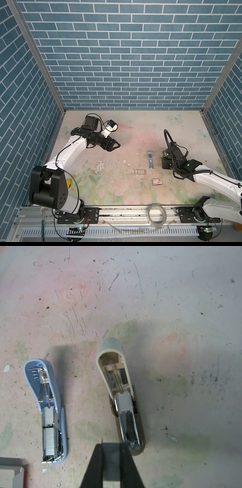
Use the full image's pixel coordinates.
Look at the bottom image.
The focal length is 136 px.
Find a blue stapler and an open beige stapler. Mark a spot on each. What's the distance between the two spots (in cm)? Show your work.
Blue stapler: at (50, 413), depth: about 15.5 cm
Open beige stapler: at (122, 396), depth: about 13.6 cm
Offset across the image: about 8.3 cm
Depth offset = 15.5 - 13.6 = 1.9 cm
Straight-line distance = sqrt(offset across the image^2 + depth offset^2) = sqrt(8.3^2 + 1.9^2) = 8.5 cm
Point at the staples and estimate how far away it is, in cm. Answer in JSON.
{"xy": [111, 464], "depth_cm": 8.2}
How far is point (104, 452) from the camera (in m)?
0.086
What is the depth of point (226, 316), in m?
0.151
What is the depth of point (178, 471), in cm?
13.6
